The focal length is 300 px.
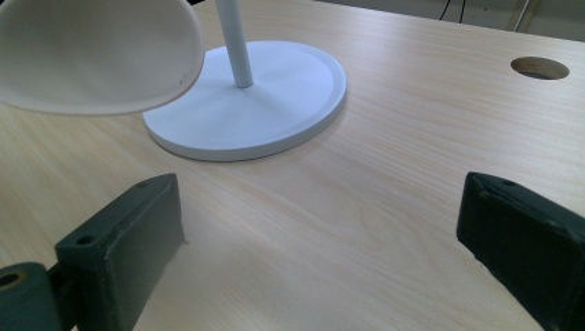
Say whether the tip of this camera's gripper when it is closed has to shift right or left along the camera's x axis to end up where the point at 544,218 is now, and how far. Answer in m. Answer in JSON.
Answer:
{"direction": "right", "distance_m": 0.046}

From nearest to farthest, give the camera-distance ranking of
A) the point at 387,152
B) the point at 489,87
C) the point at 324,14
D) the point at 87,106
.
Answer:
1. the point at 87,106
2. the point at 387,152
3. the point at 489,87
4. the point at 324,14

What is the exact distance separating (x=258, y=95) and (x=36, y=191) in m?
0.204

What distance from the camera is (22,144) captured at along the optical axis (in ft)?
0.959

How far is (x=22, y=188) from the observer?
0.246 metres

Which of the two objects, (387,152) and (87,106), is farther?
(387,152)

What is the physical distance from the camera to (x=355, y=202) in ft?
0.678

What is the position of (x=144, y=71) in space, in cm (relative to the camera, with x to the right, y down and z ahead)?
(-7.7, -4.9, 15.4)

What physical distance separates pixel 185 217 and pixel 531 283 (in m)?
0.192

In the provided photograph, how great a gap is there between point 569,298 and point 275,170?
0.188 meters

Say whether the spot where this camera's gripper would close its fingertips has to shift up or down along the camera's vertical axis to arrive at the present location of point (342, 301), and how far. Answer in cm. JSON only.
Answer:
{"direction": "down", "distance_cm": 6.7}

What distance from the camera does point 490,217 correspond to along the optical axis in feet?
0.252

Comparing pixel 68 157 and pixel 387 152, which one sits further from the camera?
pixel 68 157

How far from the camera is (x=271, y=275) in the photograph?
0.573 feet

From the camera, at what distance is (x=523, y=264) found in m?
0.070

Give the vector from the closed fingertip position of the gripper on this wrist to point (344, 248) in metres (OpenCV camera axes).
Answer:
(0.023, 0.045, 0.070)

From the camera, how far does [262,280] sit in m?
0.173

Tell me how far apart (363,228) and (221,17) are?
0.213 m

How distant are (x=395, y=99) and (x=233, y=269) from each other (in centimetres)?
21.4

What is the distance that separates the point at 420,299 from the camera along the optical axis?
0.519 ft

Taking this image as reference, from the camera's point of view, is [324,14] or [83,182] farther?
[324,14]

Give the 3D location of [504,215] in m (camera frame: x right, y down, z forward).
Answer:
(0.052, 0.013, 0.073)

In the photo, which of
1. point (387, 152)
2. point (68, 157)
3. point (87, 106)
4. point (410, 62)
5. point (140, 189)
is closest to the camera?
point (140, 189)

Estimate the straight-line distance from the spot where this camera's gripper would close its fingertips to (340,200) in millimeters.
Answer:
101

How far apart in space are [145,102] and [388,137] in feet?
0.606

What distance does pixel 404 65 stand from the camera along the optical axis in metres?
0.334

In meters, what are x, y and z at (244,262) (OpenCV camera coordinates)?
(-0.029, 0.059, 0.182)
